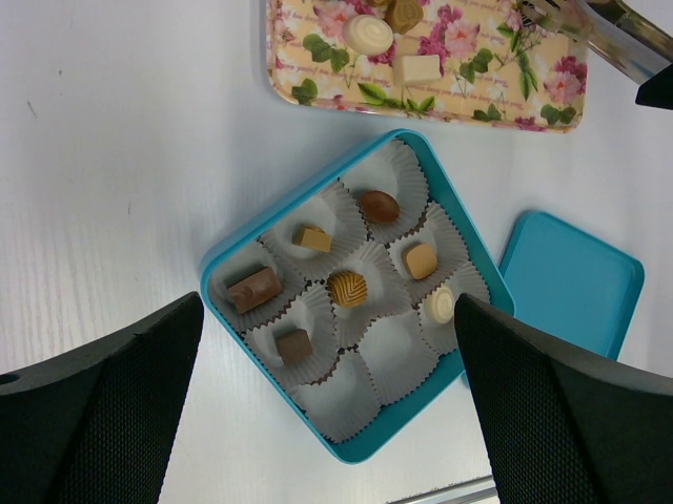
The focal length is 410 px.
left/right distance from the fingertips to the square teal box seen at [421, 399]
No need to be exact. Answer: 7 centimeters right
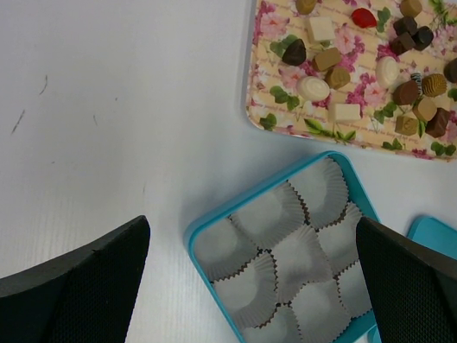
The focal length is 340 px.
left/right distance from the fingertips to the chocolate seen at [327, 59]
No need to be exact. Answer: 8 centimeters right
